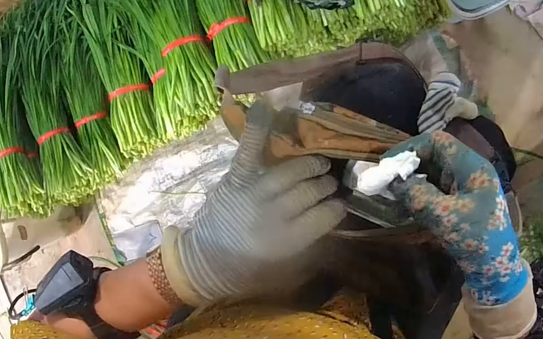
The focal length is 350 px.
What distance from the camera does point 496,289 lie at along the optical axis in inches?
7.85

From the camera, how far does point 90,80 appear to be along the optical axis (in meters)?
0.651

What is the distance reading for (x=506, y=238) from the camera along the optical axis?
0.629ft

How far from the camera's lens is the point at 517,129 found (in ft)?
2.411

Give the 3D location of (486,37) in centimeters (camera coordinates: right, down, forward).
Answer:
(56.9, -34.0, 73.3)

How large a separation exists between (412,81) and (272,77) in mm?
157

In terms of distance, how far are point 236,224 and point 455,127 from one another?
260 mm

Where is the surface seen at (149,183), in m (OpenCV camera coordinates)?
(-0.310, 0.037, 0.840)

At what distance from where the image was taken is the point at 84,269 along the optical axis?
257 millimetres

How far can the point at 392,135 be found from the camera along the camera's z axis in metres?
0.279

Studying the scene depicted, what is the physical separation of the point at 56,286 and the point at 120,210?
2.139 feet

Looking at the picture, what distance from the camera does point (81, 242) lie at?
0.886 metres

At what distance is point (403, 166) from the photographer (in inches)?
8.66

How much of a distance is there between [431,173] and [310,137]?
3.94 inches

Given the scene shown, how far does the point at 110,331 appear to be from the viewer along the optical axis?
274mm

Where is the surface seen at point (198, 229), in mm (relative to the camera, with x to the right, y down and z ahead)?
(-58, 48, 265)
